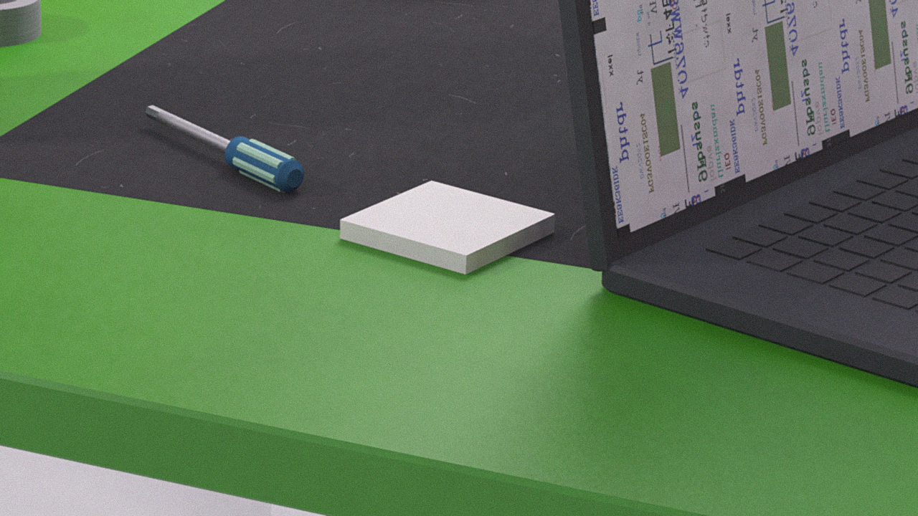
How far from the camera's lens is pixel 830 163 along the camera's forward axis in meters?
1.228

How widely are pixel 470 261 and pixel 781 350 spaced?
136 mm

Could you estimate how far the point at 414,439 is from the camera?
0.977 meters

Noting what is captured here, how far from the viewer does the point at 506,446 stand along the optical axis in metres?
0.975

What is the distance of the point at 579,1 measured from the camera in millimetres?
1085

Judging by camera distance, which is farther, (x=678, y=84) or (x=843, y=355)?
(x=678, y=84)

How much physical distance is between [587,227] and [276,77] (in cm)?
29.8

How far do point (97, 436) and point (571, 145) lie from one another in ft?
1.122

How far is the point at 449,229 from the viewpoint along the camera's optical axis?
45.23 inches

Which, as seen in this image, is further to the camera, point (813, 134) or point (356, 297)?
point (813, 134)

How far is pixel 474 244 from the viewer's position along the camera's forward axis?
3.721 ft

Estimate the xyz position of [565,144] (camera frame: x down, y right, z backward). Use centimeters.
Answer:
(-5.1, 4.8, -128.1)

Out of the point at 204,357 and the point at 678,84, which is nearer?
the point at 204,357

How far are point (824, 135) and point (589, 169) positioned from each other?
0.534 ft

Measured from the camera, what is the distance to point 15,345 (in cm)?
104.3

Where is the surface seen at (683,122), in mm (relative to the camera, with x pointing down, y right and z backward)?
(-54, 90, -1141)

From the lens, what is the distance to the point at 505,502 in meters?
0.955
